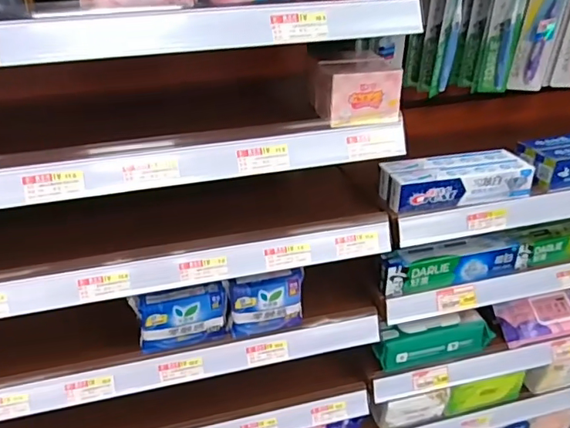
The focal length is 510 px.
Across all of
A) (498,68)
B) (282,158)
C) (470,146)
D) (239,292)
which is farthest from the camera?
(470,146)

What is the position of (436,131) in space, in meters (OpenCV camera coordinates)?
(0.309, -0.170, 1.080)

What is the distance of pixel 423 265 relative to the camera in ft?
2.723

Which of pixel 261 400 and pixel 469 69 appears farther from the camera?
pixel 261 400

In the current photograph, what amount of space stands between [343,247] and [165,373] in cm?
31.5

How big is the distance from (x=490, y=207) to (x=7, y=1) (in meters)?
0.685

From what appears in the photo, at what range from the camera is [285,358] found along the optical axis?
0.795m

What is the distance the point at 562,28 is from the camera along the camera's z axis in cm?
86.0

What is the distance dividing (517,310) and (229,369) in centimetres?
59.2

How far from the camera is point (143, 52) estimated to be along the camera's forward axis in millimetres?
527

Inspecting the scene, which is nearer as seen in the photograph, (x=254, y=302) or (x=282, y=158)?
(x=282, y=158)

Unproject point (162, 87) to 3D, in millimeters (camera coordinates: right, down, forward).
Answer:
(-200, -206, 815)

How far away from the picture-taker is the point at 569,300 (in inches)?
41.76

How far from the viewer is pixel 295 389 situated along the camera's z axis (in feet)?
3.642

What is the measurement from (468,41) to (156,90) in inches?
20.05

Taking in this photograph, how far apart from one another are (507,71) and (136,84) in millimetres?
589

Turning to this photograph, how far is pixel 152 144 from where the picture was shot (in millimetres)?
861

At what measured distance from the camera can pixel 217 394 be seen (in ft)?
3.595

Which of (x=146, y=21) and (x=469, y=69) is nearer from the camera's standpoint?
(x=146, y=21)

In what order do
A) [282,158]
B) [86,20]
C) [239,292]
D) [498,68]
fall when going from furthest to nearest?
[498,68], [239,292], [282,158], [86,20]

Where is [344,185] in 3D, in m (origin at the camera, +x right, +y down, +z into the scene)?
(0.101, -0.050, 0.894)

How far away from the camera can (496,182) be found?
2.590 ft

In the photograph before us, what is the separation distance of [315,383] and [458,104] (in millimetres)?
645
